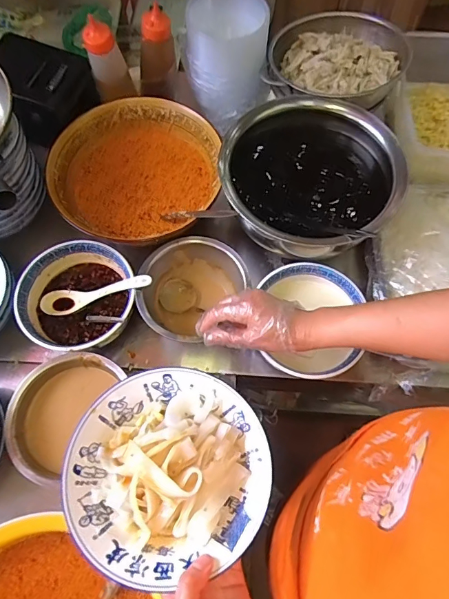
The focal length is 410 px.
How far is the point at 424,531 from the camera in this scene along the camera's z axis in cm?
22.4

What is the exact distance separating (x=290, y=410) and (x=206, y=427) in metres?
0.926

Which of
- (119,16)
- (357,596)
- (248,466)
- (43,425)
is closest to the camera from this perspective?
(357,596)

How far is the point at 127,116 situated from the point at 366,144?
1.392ft

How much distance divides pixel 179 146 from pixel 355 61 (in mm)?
353

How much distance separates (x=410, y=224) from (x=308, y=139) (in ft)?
0.735

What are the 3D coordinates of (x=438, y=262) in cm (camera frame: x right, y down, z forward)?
(33.2, -5.7, 63.5)

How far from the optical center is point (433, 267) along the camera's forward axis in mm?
631

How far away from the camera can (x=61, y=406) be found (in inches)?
23.29

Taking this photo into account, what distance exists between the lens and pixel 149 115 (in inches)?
29.19

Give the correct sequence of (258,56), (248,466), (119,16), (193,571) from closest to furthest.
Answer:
(193,571) < (248,466) < (258,56) < (119,16)

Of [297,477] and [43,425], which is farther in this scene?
[297,477]

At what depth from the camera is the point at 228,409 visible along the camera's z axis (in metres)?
0.443

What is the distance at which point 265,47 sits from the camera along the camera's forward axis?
71.5cm

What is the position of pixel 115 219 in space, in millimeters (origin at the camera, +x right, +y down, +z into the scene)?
(-186, -135, 696)

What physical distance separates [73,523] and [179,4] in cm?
138.2

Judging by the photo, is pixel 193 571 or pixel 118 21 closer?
pixel 193 571

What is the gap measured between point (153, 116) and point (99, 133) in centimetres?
10.2

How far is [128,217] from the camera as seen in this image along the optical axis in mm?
699

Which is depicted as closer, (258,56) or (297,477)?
(258,56)

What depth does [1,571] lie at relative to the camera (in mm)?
492

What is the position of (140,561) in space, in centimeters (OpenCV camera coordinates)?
(-7.8, 24.2, 37.8)

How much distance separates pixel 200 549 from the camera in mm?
387
